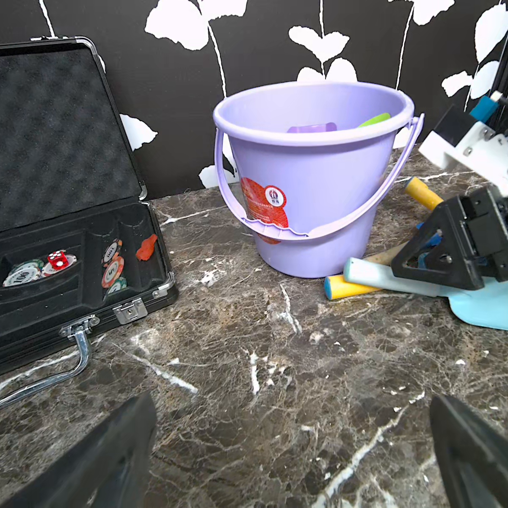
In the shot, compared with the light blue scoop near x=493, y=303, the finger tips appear lower.
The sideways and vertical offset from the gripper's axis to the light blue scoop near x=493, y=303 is 22 cm right and 10 cm down.
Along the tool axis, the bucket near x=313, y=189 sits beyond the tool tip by 20 cm.
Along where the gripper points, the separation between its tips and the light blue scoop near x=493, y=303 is 19 cm.
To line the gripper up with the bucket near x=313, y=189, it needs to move 2 cm right.
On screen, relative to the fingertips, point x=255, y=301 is higher.
